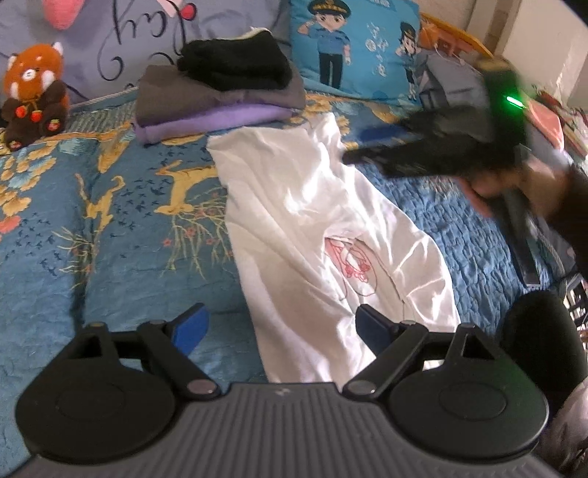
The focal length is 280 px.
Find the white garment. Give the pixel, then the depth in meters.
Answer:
[316,235], 0.278 meters

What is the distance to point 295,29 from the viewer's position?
0.509m

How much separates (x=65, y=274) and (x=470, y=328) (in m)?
0.406

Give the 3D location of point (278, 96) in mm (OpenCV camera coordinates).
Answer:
(-9, -230, 390)

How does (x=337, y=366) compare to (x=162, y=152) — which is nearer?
(x=337, y=366)

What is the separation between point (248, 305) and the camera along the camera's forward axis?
0.785 ft

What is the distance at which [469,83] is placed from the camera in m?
0.515

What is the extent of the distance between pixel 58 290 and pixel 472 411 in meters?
0.390

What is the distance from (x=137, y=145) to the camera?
0.395 metres

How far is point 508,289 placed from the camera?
0.311 m

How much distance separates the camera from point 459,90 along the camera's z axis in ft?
1.749

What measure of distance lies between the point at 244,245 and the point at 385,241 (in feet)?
0.512

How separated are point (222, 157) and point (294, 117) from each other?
0.650 ft

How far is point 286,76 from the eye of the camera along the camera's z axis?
364mm

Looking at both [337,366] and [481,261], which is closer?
[337,366]

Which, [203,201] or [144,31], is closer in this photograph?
[203,201]

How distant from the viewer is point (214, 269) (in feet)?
0.909

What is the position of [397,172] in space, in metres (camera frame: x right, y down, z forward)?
(0.098, -0.061, 0.218)
